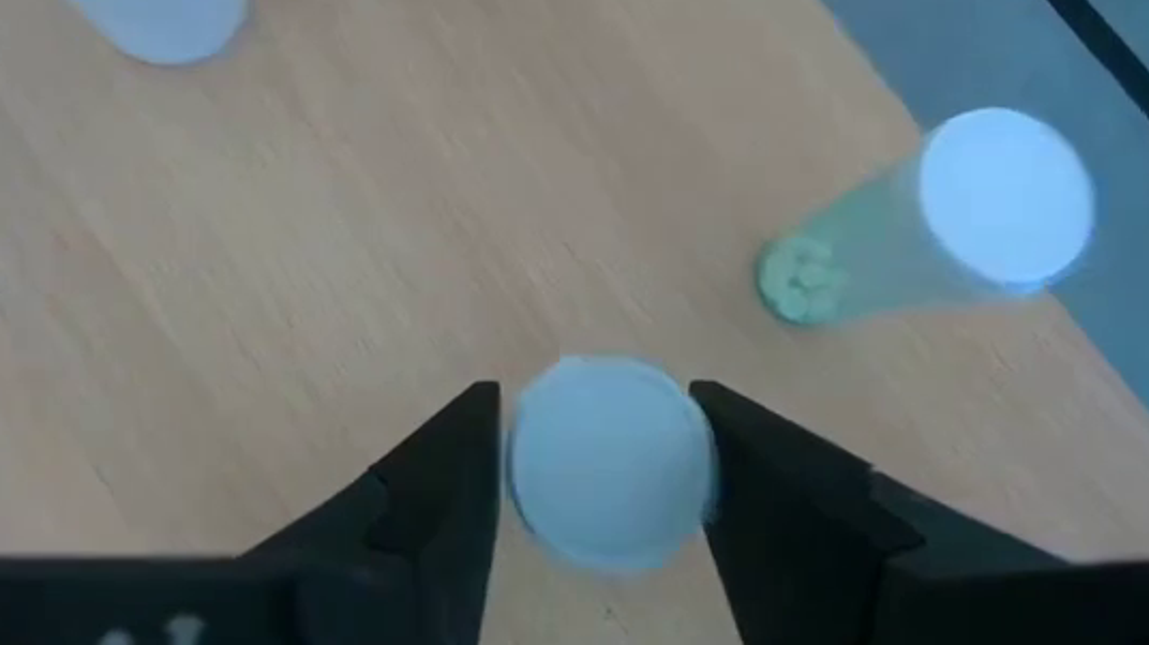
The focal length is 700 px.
Not the length, the width: how wide is the small white cap near (1008,206)? Measure in millimetres. Answer: 26
what depth is the small white cap near (1008,206) at
Measure in millimetres. Answer: 98
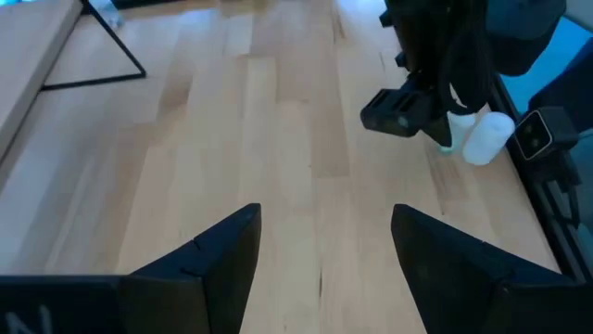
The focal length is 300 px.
Not the length, the width: how wide is the white bottle near (493,131)? Measure in millimetres. Answer: 32
what depth is the white bottle near (493,131) at
Measure in millimetres. Answer: 303
